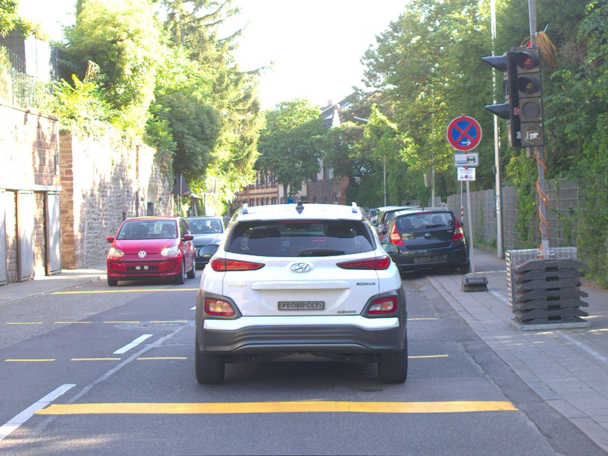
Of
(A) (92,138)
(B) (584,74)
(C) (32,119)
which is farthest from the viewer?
(A) (92,138)

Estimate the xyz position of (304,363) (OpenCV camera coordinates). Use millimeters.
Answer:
(1, 1157, 11187)

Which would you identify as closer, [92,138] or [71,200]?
[71,200]

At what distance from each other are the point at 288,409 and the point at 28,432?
203 cm

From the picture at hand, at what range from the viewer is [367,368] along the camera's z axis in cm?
1073

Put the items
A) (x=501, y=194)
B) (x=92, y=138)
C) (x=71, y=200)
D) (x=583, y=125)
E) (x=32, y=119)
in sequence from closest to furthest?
(x=583, y=125) → (x=32, y=119) → (x=71, y=200) → (x=92, y=138) → (x=501, y=194)

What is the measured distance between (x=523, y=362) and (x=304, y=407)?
318cm

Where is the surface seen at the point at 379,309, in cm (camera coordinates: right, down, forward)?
(60, 64, 1038)

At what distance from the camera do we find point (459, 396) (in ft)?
34.9

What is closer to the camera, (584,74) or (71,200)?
(584,74)

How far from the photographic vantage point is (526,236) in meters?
34.2

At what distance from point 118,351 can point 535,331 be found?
15.5 ft

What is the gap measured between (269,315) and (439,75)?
45526 millimetres

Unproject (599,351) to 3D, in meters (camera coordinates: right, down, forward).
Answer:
(2.91, 1.21, 12.88)

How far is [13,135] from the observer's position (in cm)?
2791

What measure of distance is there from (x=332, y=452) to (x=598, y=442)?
167 centimetres

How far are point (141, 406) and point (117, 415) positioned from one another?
547 millimetres

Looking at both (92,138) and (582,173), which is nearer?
(582,173)

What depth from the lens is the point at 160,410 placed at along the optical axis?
994cm

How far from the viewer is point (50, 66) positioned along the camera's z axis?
36.6 meters

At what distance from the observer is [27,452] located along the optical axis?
8194 millimetres

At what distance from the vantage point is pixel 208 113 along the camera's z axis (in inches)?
2111

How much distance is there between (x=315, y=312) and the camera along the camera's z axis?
10.3 m
